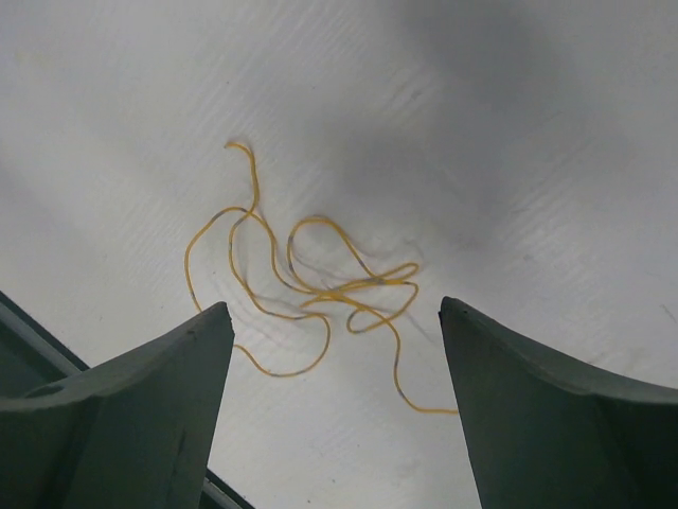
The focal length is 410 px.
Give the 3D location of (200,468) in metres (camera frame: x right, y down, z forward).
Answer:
(-0.039, 0.058, 0.114)

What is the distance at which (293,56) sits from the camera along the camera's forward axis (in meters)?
0.161

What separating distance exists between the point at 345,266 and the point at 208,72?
10.2 centimetres

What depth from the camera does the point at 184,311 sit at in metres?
0.225

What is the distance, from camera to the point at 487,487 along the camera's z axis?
0.106 meters

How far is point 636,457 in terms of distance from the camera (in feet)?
0.180

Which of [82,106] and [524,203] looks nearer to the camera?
[524,203]

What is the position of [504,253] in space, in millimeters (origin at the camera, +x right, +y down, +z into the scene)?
(69, -3, 173)

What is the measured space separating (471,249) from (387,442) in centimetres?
12.3

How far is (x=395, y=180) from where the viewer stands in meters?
0.172

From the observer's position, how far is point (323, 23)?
15.4cm

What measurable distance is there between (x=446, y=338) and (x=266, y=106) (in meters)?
0.117

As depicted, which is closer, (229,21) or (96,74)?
(229,21)

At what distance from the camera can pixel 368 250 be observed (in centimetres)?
18.7

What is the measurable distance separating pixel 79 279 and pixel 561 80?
0.836ft

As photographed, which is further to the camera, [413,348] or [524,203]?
[413,348]

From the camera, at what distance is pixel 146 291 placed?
226mm
